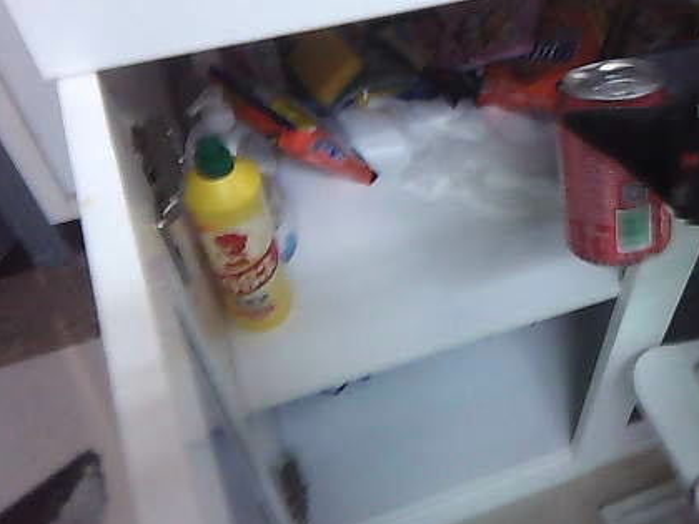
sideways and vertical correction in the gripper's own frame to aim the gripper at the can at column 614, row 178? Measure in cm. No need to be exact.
9 cm right / 11 cm down

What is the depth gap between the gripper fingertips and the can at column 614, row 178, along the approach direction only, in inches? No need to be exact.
around 11 in

